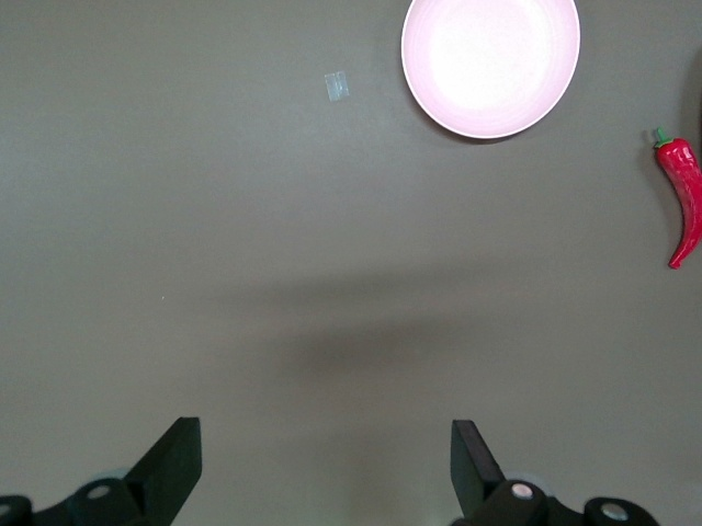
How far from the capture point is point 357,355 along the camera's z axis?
56.6 cm

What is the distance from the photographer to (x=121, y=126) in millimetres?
514

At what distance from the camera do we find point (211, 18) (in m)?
0.490

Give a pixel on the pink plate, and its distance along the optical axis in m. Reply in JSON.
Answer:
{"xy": [490, 60], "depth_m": 0.486}

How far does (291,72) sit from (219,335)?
343 millimetres

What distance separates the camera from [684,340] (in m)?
0.555

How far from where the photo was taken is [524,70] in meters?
0.487

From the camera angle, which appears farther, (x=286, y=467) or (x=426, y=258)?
(x=286, y=467)

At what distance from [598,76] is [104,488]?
59.6cm

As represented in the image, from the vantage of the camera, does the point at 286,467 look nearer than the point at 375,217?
No

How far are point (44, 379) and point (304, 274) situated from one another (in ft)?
1.290

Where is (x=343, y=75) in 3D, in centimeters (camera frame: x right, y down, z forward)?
(-1.2, -22.7, 49.9)

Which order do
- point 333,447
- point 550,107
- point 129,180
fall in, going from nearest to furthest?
1. point 550,107
2. point 129,180
3. point 333,447

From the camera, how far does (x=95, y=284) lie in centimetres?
55.3

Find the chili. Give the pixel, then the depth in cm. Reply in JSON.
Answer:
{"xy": [682, 202], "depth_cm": 51.5}

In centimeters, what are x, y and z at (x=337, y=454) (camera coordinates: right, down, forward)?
(-2.4, 26.2, 59.4)

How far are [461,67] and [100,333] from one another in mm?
569

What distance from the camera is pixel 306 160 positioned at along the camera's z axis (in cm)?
51.8

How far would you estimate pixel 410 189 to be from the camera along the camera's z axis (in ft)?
1.717
